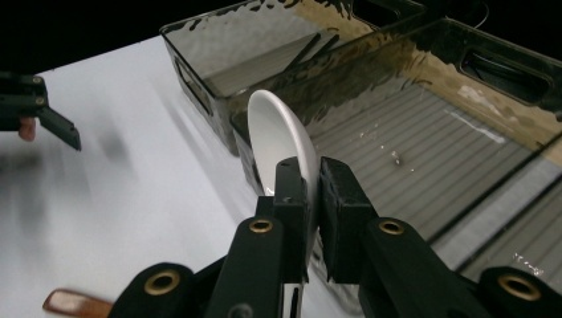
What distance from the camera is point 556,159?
0.26 metres

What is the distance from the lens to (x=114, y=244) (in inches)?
9.39

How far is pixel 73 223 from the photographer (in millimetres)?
255

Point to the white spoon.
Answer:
[281, 142]

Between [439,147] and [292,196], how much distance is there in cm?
26.0

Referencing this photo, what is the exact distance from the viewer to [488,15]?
1.29 metres

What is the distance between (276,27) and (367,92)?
0.17 metres

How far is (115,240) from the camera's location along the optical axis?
24.1cm

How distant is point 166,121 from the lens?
335 mm

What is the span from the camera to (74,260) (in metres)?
0.23

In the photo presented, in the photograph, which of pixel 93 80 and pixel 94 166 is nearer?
pixel 94 166

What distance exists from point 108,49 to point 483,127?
572mm

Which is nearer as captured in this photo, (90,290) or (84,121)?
(90,290)

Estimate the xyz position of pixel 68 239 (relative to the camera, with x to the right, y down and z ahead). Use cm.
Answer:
(-18.2, 6.9, 24.5)

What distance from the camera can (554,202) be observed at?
239 millimetres

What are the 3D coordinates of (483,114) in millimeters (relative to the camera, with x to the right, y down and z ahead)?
(215, -47, 304)

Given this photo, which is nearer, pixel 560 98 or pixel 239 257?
pixel 239 257

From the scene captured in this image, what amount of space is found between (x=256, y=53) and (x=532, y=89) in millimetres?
312
